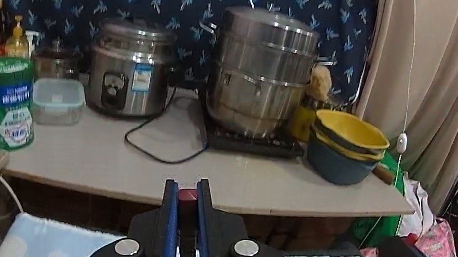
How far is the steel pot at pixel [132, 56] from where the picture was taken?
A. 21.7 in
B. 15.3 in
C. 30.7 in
C. 30.7 in

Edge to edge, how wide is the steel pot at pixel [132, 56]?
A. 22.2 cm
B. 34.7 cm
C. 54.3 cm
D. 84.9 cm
A. 22.2 cm

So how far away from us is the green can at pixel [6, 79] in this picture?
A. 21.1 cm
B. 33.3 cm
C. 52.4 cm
C. 52.4 cm

